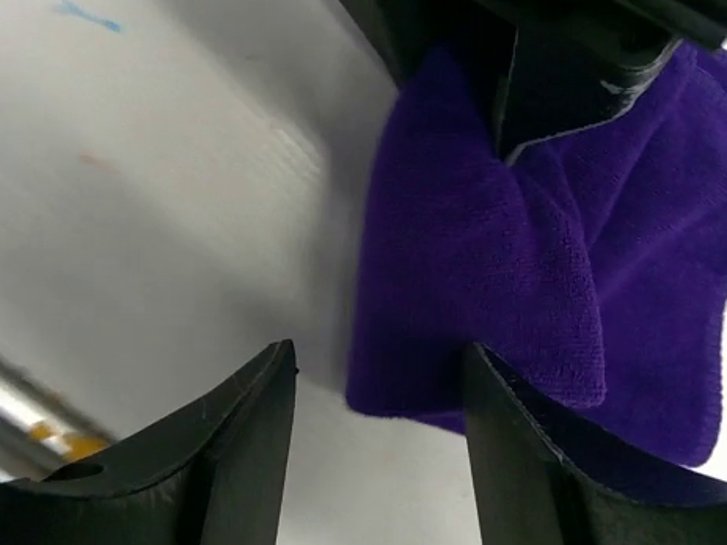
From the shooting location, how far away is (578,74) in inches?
3.73

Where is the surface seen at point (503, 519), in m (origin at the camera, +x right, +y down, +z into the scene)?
(0.023, 0.041, 0.101)

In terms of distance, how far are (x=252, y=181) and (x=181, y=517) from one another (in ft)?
0.42

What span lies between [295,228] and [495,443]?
0.336 ft

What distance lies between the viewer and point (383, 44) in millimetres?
139

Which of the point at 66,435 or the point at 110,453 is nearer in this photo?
the point at 110,453

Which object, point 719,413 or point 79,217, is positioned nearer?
point 79,217

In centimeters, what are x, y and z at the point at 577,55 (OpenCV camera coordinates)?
(3.2, -3.2, 9.1)

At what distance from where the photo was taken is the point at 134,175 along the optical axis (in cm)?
17.4

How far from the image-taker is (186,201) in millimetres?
179

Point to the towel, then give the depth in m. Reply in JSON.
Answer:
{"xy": [559, 259], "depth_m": 0.162}

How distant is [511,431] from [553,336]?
0.231ft

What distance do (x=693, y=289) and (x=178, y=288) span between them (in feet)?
0.56

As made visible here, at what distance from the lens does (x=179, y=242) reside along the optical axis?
18.0 cm

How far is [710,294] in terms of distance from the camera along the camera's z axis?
0.689 feet

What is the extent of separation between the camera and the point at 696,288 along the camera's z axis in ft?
0.68

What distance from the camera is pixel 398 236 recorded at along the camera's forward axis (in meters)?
0.16
